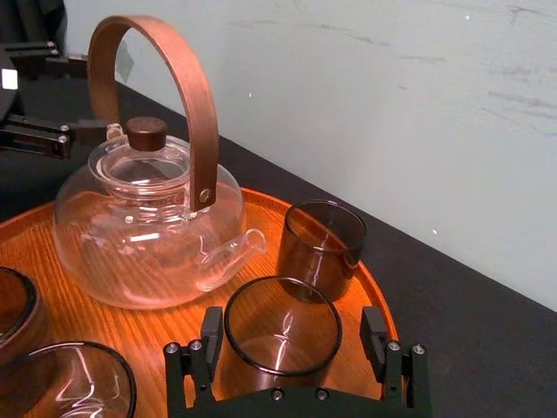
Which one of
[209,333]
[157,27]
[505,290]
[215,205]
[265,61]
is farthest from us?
[265,61]

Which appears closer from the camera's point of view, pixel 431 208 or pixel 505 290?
pixel 505 290

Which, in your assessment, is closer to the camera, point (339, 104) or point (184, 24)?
point (339, 104)

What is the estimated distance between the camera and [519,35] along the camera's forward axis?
275mm

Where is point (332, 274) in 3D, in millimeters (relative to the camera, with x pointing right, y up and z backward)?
(40, -46, -262)

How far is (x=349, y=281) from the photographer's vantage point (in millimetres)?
280

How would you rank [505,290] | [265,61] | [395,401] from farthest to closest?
[265,61] → [505,290] → [395,401]

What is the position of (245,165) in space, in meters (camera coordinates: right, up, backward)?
(-0.048, 0.067, -0.475)

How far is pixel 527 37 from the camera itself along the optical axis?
0.891 ft

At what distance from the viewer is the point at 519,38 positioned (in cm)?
27.5

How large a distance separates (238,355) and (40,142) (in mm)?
192

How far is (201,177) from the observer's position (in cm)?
20.7

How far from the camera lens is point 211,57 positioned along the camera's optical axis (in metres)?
0.513

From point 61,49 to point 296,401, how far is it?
1027mm

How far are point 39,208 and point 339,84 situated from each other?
0.334m

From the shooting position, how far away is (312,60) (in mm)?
405

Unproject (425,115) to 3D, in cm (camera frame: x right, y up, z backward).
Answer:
(14.6, 10.0, -34.3)

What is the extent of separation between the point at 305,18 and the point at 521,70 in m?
0.230

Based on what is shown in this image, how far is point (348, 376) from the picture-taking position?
0.232 metres

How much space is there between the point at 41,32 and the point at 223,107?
1.857 ft

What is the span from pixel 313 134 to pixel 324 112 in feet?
0.108

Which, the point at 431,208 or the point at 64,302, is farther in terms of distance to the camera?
the point at 431,208

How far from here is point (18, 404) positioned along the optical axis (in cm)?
17.8
